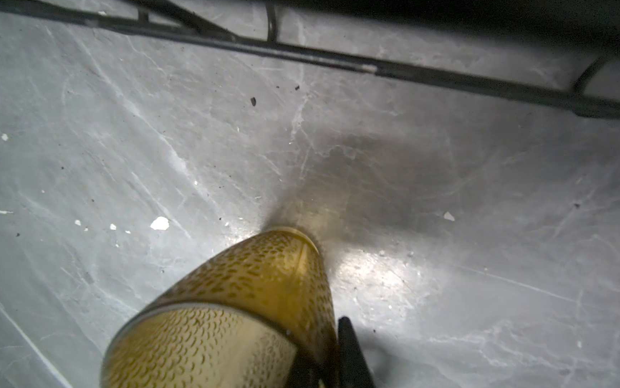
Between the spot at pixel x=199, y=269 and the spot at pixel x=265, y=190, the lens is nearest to the spot at pixel x=199, y=269.
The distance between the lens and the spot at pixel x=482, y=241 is 4.9 inches.
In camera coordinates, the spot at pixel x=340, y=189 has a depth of 5.3 inches.
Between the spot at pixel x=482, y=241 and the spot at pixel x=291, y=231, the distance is 4.2 inches.
